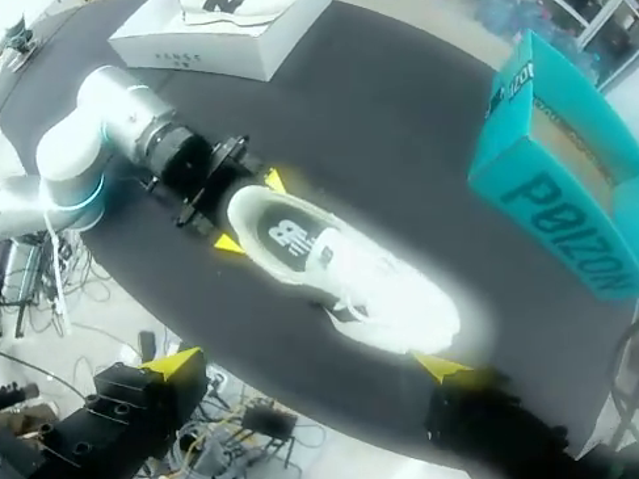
> Would the shoebox located at (x=154, y=40) have to move leftward in the picture to reach its centre?
no
> Suppose a calibration error shifted a marker from the shoe located at (x=378, y=302) to the shoebox located at (x=154, y=40). In which direction is the shift, left or right?
left
